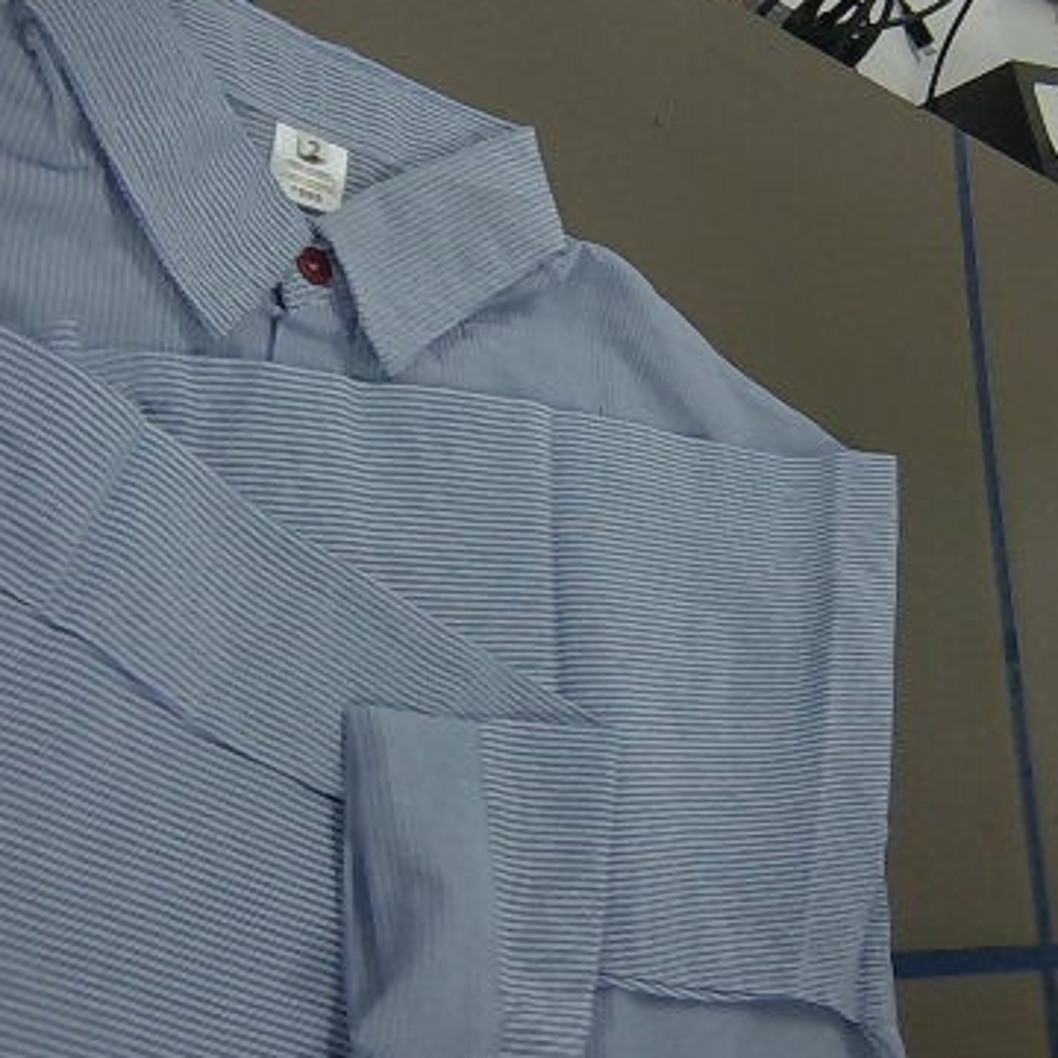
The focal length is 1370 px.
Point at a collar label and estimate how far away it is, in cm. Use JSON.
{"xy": [304, 174], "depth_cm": 43.6}
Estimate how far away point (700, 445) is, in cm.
51.9
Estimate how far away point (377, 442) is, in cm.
42.7
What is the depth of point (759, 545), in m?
0.521
